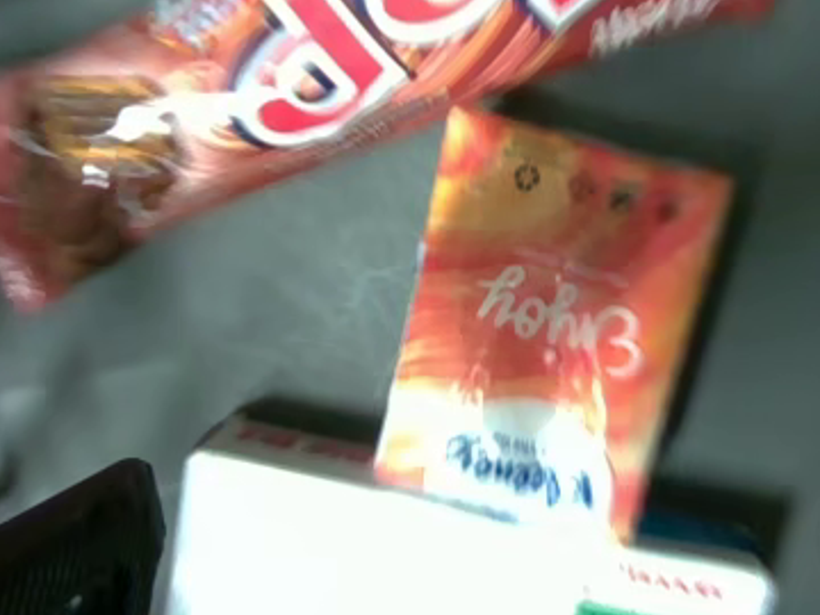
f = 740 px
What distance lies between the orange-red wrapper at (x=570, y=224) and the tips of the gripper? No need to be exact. about 5 cm
